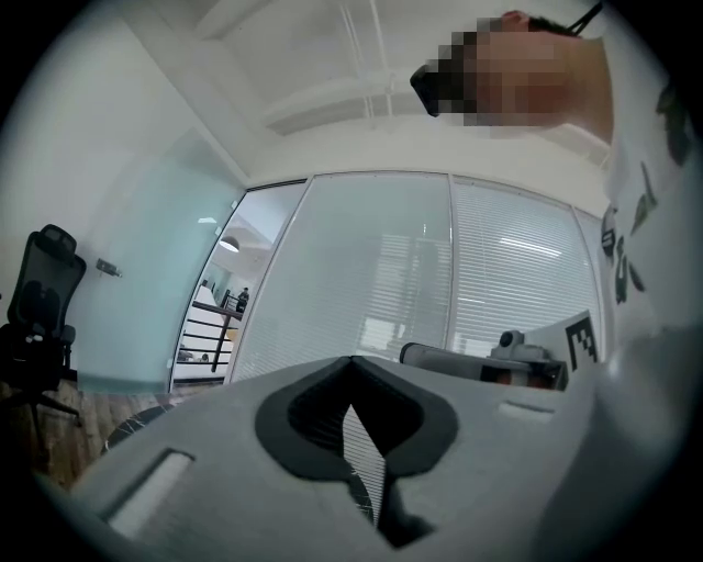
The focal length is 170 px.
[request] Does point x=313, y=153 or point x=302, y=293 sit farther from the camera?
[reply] Point x=313, y=153
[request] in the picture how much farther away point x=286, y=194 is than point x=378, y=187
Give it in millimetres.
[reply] Around 446 millimetres
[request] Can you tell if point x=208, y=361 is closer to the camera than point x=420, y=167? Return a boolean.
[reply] False
